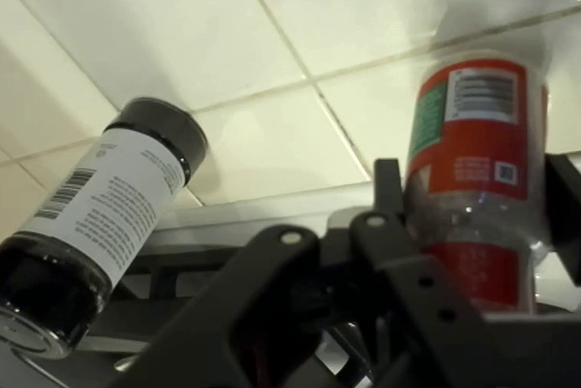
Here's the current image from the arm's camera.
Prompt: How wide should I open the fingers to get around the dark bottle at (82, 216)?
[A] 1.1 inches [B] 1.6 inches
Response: B

